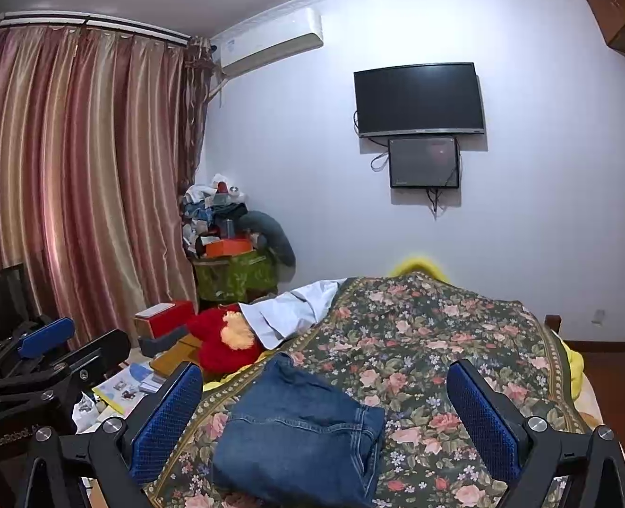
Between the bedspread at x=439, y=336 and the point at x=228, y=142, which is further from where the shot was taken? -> Between the bedspread at x=439, y=336 and the point at x=228, y=142, the one that lies farther from the camera is the point at x=228, y=142.
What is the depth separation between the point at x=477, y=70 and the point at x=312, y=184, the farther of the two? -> Compared with the point at x=477, y=70, the point at x=312, y=184 is farther from the lens by 65 cm.
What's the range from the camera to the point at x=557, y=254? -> In this image, the depth of the point at x=557, y=254 is roughly 125 cm.
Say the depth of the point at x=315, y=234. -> The image puts the point at x=315, y=234 at a depth of 196 cm.
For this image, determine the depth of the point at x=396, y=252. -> The range from the camera to the point at x=396, y=252 is 174 cm.
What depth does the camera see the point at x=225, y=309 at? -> The scene depth at the point at x=225, y=309 is 91 cm.
